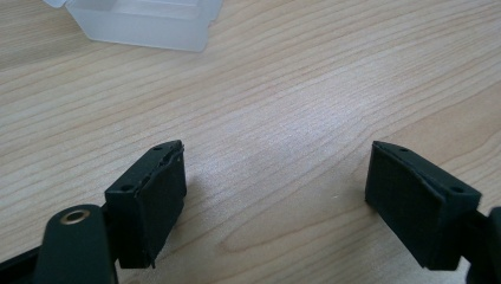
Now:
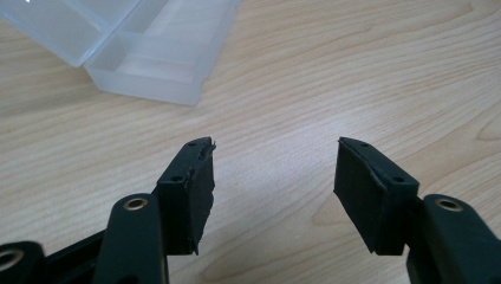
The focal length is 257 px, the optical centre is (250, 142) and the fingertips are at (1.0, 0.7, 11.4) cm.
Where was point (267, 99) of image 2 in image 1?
[287, 42]
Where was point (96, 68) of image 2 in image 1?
[81, 7]
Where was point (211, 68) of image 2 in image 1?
[218, 10]
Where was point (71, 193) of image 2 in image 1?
[63, 155]
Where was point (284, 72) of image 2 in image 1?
[305, 11]
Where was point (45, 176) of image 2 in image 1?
[31, 138]
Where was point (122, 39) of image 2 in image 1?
out of view
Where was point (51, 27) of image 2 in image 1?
out of view
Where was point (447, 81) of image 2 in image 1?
out of view
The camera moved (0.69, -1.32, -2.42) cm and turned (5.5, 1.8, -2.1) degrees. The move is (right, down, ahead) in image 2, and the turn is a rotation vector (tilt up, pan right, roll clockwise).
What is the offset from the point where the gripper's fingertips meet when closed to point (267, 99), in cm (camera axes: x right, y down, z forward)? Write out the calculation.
In image 1: (287, 42)
Lens distortion: small
With the camera's turn undone = (287, 42) rotated by (-5.5, -1.8, 2.1) degrees = (281, 71)
Parallax in y = 71 − 99 = -28 px
Pixels from centre = 71 − 142 = -71 px
Depth = (focal length × move down − pixels from centre × move ahead) ÷ parallax = (257 × (-1.32) − (-71) × (-2.42)) ÷ (-28) = (-339.24 − 171.82) ÷ (-28) = -511.06 ÷ (-28) = 18.3 cm
Right of the camera = (x − centre x) × depth ÷ focal length = (267 − 250) × 18.3 ÷ 257 = 1.2 cm
Down from the camera = (y − centre y) × depth ÷ focal length = (99 − 142) × 18.3 ÷ 257 = -3.1 cm
From the fingertips = (right, down, depth) − fingertips = (1.2, -3.1, 18.3) − (1.0, 0.7, 11.4) = (0.2, -3.8, 6.9) cm
Between the fingers? no
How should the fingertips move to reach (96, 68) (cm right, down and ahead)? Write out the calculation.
In image 1: (81, 7)
Lens distortion: small
With the camera's turn undone = (81, 7) rotated by (-5.5, -1.8, 2.1) degrees = (82, 29)
Parallax in y = 29 − 68 = -39 px
Pixels from centre = 29 − 142 = -113 px
Depth = (focal length × move down − pixels from centre × move ahead) ÷ parallax = (257 × (-1.32) − (-113) × (-2.42)) ÷ (-39) = (-339.24 − 273.46) ÷ (-39) = -612.7 ÷ (-39) = 15.7 cm
Right of the camera = (x − centre x) × depth ÷ focal length = (96 − 250) × 15.7 ÷ 257 = -9.4 cm
Down from the camera = (y − centre y) × depth ÷ focal length = (68 − 142) × 15.7 ÷ 257 = -4.5 cm
From the fingertips = (right, down, depth) − fingertips = (-9.4, -4.5, 15.7) − (1.0, 0.7, 11.4) = (-10.4, -5.2, 4.3) cm
Between the fingers? no
